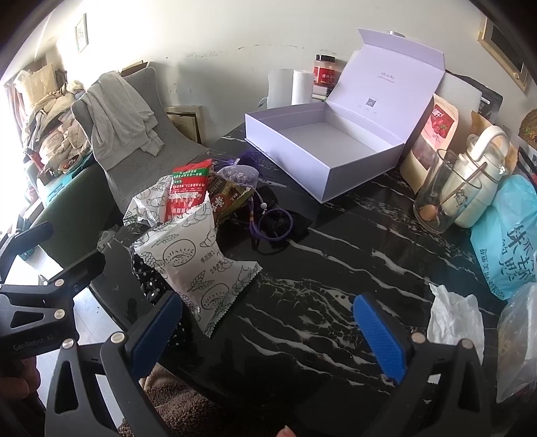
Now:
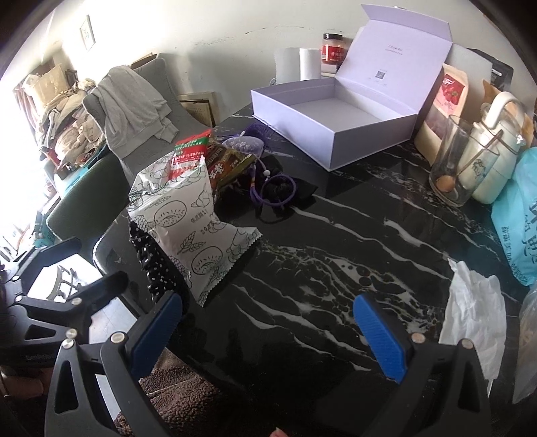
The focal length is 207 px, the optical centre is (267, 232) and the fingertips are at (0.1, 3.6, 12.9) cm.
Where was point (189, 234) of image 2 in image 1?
[199, 273]
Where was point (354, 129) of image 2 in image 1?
[348, 164]
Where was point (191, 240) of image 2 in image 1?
[201, 279]
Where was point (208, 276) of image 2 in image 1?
[214, 309]
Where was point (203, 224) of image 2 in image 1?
[213, 263]
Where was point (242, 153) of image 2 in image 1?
[241, 185]
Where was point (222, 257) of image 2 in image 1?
[228, 293]
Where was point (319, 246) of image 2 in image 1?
[314, 278]
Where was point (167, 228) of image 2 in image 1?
[177, 267]
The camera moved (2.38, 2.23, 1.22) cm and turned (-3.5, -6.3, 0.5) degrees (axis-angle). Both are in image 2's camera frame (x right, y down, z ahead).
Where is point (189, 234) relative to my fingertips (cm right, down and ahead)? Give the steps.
In image 1: (199, 273)
Lens distortion: small
With the camera's turn undone = (199, 273) rotated by (3.5, 6.3, -0.5) degrees = (224, 259)
Parallax in x = 224 − 189 = 35 px
Pixels from centre = 224 − 267 = -43 px
Depth = (focal length × move right − pixels from centre × move ahead) / parallax = (207 × 2.38 − (-43) × 1.22) / 35 = (492.66 − (-52.46)) / 35 = 545.12 / 35 = 15.6 cm
Right of the camera ≈ -6.2 cm
Down from the camera ≈ 0.2 cm
From the fingertips = (right, down, depth) − fingertips = (-6.2, 0.2, 15.6) − (0.1, 3.6, 12.9) = (-6.3, -3.4, 2.7) cm
Between the fingers? no
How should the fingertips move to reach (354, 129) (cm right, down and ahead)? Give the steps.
In image 1: (348, 164)
Lens distortion: too large to triangulate
Estimated depth ≈ 21.7 cm
Right of the camera ≈ 10.9 cm
Down from the camera ≈ -12.8 cm
From the fingertips = (right, down, depth) − fingertips = (10.9, -12.8, 21.7) − (0.1, 3.6, 12.9) = (10.8, -16.4, 8.8) cm
Between the fingers? no
